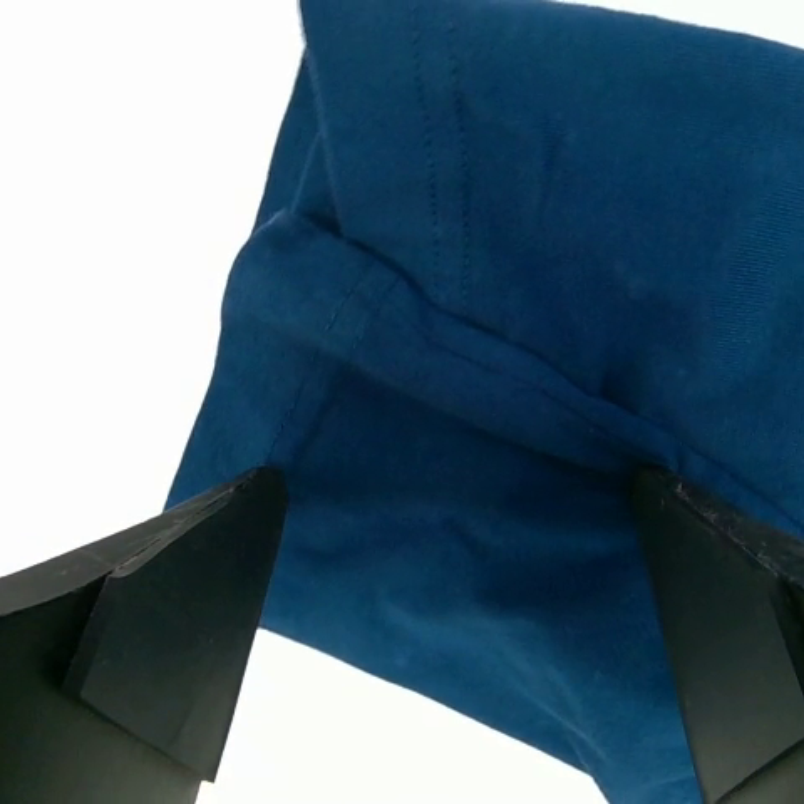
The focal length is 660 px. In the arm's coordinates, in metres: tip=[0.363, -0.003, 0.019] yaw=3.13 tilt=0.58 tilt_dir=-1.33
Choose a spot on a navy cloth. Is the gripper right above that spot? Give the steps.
Navy cloth: at (570, 247)
Going straight down, the gripper lands at: (458, 473)
Gap right in the picture ≈ 0.023 m
Gap up in the picture ≈ 0.052 m
Picture right, in the arm's axes = (cos(yaw), sin(yaw)) = (cos(3.13), sin(3.13)) = (-1.000, 0.012)
Picture up, in the arm's axes = (-sin(yaw), cos(yaw)) = (-0.012, -1.000)
Move = gap right × picture right + gap up × picture up = 0.023 × (-1.000, 0.012) + 0.052 × (-0.012, -1.000) = (-0.024, -0.052) m
Goal = tip + move = (0.363, -0.003) + (-0.024, -0.052) = (0.339, -0.055) m
Length of the move = √((-0.024)² + (-0.052)²) = 0.057 m
Lined up (within 0.02 m)? 0.057 ≥ 0.02, so no
